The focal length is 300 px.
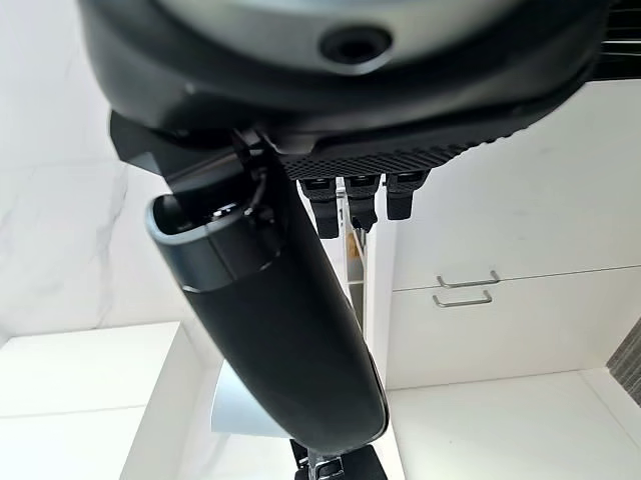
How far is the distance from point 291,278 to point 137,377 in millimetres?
1357

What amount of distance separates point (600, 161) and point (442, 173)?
11.10 inches

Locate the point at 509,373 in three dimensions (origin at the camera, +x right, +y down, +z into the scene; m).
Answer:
(0.553, 0.358, 0.879)

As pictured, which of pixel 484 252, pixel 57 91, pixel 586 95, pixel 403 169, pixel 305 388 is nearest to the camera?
pixel 305 388

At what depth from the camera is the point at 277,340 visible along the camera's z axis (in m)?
0.063

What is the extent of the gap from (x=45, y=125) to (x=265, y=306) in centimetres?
112.9

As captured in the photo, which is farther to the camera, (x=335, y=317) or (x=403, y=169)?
(x=403, y=169)

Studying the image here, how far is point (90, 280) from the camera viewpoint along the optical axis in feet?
3.744

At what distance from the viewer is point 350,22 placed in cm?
3.9

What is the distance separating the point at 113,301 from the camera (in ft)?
3.970

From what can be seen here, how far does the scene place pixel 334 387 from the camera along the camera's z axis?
69 millimetres

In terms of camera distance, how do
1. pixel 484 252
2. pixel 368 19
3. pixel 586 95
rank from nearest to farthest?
pixel 368 19 → pixel 586 95 → pixel 484 252

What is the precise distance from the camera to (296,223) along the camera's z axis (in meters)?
0.064

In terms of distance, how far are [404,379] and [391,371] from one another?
6.2 cm

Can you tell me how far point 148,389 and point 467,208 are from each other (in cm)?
119.9

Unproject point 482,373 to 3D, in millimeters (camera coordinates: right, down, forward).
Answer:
(469, 354, 869)

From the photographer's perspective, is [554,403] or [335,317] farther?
[554,403]

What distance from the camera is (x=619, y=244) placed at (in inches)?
24.69

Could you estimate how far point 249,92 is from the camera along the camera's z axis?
1.75 inches

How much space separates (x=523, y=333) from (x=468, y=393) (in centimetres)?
25.5

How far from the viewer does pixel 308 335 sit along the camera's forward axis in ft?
0.209

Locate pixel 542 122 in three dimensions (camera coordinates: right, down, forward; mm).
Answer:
(353, -203, 476)

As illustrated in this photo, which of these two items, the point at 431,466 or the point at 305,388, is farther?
the point at 431,466
